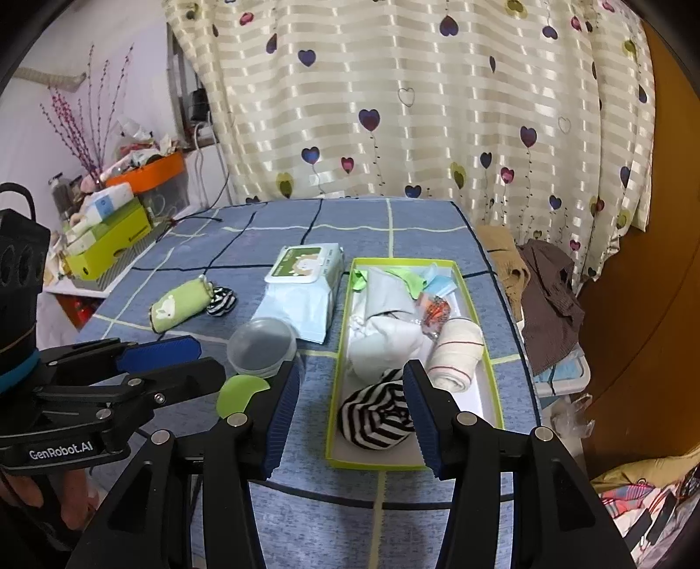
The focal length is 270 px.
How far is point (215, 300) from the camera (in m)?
0.349
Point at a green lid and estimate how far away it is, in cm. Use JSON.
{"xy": [239, 396], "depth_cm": 20.4}
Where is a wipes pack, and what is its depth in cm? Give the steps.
Position in the image: (304, 289)
Edge pixels: (266, 275), (334, 296)
Size in pixels = sqrt((334 - 266)^2 + (296 - 275)^2) = 71 px
Physical size: about 8.4 cm
Distance = focal length * physical size / size in pixels = 270 * 8.4 / 71 = 31.9 cm
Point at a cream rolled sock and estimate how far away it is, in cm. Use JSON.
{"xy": [455, 355], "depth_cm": 23.7}
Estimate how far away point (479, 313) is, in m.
0.330
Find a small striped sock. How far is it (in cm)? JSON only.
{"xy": [221, 302], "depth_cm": 34.8}
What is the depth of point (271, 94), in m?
0.528
